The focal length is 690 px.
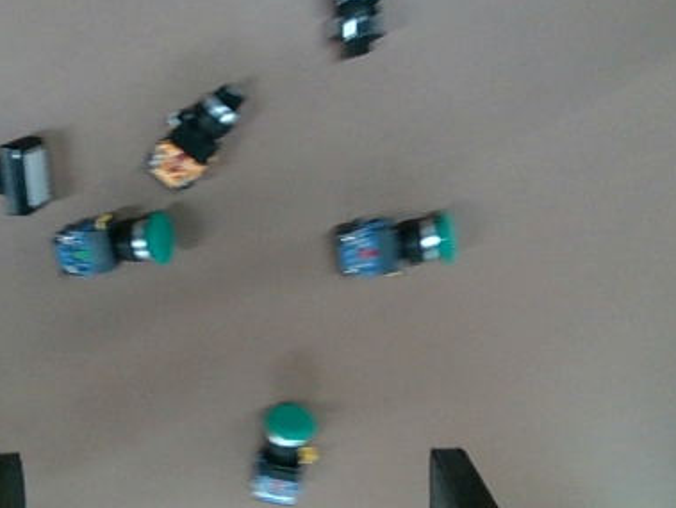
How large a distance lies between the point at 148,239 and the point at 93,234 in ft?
0.131

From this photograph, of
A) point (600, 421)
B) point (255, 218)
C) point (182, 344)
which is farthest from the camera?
point (600, 421)

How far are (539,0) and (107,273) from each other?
1.174ft

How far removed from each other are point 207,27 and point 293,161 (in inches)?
4.26

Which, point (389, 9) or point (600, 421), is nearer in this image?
point (389, 9)

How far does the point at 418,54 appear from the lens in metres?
0.461

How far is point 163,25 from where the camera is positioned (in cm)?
44.3

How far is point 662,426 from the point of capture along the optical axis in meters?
0.583

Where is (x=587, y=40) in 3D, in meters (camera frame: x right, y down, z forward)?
(0.164, -0.142, 0.463)

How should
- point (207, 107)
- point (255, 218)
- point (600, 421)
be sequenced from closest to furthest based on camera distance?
point (207, 107)
point (255, 218)
point (600, 421)

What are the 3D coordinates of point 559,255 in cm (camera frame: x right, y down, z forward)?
(16.0, 0.0, 52.2)

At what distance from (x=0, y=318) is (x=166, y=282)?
0.136 m

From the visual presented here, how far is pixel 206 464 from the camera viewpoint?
57.7cm

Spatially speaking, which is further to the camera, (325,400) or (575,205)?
(325,400)

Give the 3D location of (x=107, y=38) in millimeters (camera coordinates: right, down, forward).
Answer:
(-155, -145, 444)

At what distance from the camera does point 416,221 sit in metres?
0.492

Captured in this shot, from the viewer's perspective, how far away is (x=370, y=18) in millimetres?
422

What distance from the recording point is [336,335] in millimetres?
538

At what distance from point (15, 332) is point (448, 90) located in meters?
0.374

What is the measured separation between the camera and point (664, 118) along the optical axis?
0.487m

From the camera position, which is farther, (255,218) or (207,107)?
(255,218)

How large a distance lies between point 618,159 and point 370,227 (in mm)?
179

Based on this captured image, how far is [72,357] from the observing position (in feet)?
1.751
